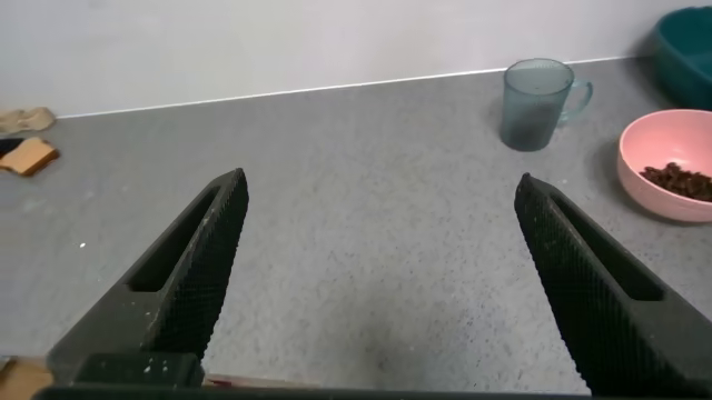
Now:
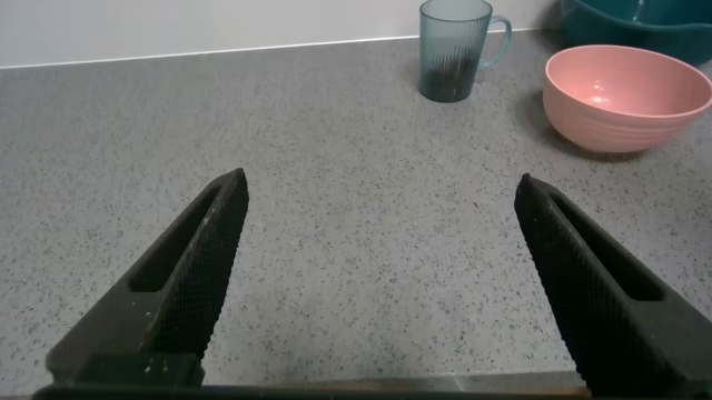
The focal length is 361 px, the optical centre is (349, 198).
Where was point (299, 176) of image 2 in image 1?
[397, 224]
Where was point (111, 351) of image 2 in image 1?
on the gripper
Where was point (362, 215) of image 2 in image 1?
[446, 264]
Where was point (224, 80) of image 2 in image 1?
[329, 122]
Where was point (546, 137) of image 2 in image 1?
[619, 194]
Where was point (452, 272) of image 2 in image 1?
[517, 322]
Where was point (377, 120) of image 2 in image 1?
[461, 170]
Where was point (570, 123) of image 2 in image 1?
[638, 194]
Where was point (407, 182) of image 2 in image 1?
[485, 236]
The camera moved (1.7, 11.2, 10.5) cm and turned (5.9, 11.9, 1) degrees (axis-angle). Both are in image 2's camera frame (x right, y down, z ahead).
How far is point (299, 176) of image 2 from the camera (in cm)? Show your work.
In image 1: (397, 224)
Lens distortion: small
Without the rotation = (397, 224) rotated by (-5.9, -11.9, -1) degrees = (323, 261)
Parallax in y = 261 - 176 = 85 px
Pixels from centre = 261 - 198 = 63 px
Depth = (focal length * move down - pixels from centre * move ahead) / parallax = (361 * 11.2 - 63 * 10.5) / 85 = (4043.2 - 661.5) / 85 = 3381.7 / 85 = 39.8 cm
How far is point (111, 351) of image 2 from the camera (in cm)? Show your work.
In image 1: it moves with the camera, so can't triangulate
Estimated depth ≈ 6.2 cm
